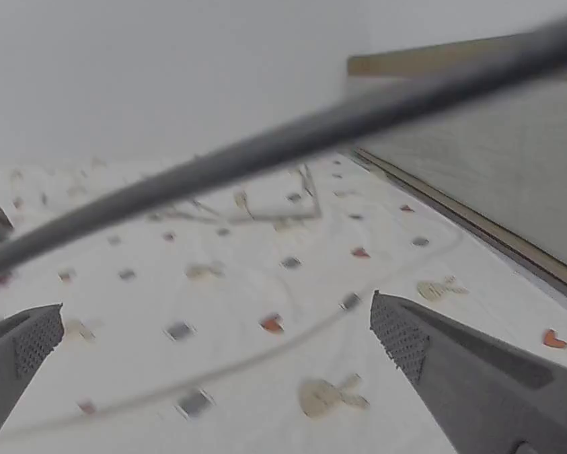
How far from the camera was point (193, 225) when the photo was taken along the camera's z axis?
0.924 meters

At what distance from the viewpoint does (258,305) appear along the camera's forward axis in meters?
0.608

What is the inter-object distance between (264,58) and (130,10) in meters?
0.623

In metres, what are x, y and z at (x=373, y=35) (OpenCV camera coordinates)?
(0.431, -0.821, 1.393)

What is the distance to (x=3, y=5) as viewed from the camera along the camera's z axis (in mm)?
1022

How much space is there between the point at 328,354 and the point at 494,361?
0.454 m

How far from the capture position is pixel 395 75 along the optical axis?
41.94 inches

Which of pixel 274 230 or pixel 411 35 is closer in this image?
pixel 274 230

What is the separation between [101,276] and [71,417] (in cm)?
36.4

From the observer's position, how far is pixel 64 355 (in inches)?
18.48

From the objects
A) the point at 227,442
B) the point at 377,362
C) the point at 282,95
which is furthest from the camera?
the point at 282,95

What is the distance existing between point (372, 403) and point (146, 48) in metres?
1.432

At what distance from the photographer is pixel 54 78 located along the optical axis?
3.972ft

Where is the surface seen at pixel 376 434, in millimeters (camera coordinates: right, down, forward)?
(108, 232, 376)

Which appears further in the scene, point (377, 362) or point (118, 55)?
point (118, 55)

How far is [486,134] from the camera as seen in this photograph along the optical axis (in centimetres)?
70.6

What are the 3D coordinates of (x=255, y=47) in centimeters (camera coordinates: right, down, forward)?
(-10.0, -75.3, 134.5)

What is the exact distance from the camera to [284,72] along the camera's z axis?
1.411m

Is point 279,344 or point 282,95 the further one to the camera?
point 282,95

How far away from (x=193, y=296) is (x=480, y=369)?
60.7cm

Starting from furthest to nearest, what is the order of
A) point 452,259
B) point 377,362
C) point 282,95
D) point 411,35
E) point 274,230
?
point 282,95 > point 411,35 > point 274,230 > point 452,259 > point 377,362

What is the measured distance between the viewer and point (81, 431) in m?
0.359

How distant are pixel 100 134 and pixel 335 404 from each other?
139.7 centimetres
